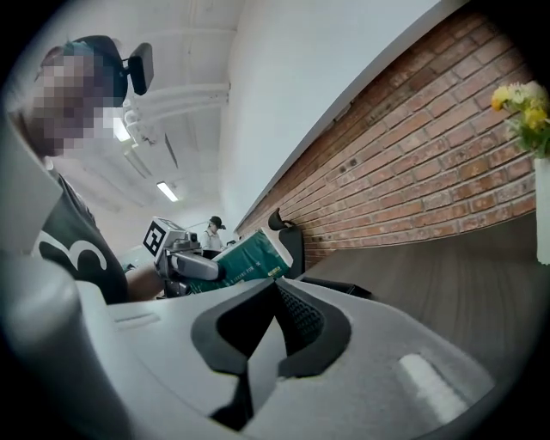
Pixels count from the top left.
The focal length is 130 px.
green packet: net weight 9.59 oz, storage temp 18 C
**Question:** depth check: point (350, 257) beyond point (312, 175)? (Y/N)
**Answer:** N

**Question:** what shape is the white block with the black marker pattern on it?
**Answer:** a cube

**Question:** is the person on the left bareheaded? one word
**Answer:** No

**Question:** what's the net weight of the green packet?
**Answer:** The green packet's net weight is 9.59 oz.

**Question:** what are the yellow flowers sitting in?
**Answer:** The yellow flowers are in a white vase.

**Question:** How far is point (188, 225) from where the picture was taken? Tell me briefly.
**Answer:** The camera depth at point (188, 225) is 3.66 meters.

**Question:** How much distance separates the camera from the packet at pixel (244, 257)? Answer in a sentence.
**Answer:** In camera coordinates, the packet at pixel (244, 257) has a depth of 0.17 meters.

